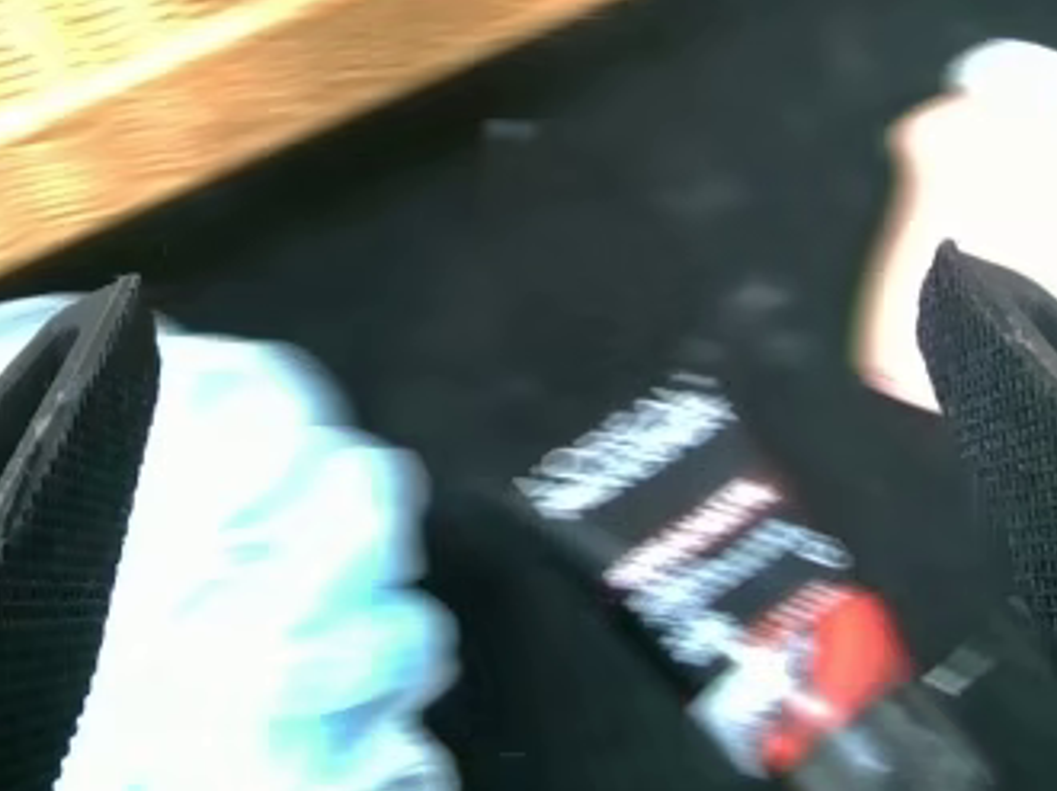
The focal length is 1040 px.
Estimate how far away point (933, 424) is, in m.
0.295
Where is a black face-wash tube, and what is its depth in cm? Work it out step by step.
Location: (661, 510)
Opposite edges: (687, 690), (851, 562)
Apparent size = sqrt((851 - 687)**2 + (690 - 562)**2) = 208 px
Physical size ~ 5.0 cm
Distance from the camera = focal length * physical size / apparent size = 1040 * 5.0 / 208 = 25.0 cm
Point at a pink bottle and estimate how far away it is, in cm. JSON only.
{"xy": [997, 148], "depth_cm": 29.6}
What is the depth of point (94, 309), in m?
0.113
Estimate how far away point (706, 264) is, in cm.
30.6
